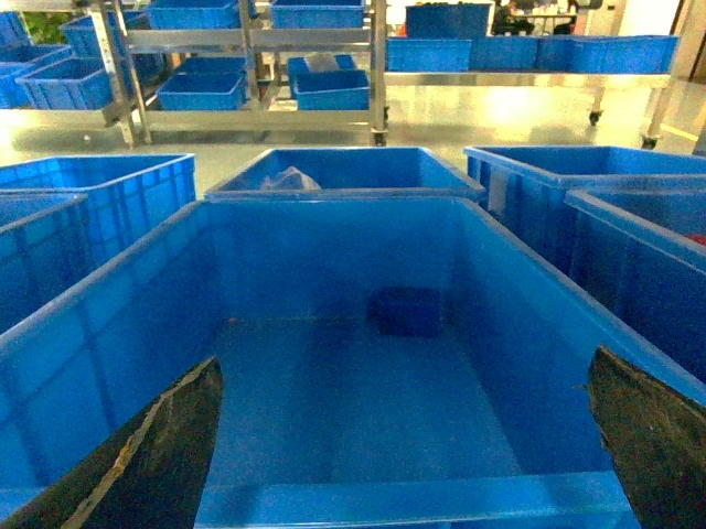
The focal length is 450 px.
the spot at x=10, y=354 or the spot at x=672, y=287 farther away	the spot at x=672, y=287
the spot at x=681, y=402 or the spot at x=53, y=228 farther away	the spot at x=53, y=228
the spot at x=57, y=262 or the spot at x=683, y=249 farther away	the spot at x=57, y=262
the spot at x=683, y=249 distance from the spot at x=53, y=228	62 centimetres
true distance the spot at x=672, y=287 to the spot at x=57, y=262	62 centimetres
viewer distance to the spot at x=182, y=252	44 centimetres
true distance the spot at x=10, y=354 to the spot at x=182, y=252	23 centimetres
